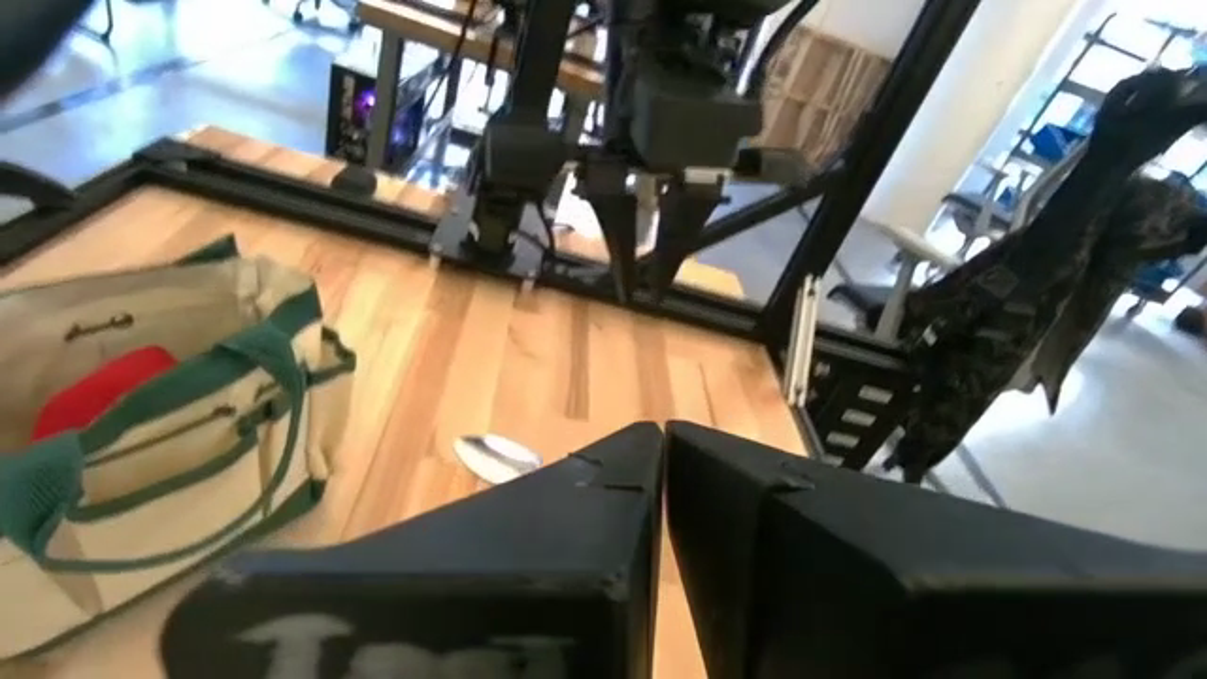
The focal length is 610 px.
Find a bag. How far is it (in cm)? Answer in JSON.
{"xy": [140, 491], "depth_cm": 26.3}
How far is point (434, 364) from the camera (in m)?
0.554
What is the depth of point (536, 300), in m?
0.694
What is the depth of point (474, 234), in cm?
69.7
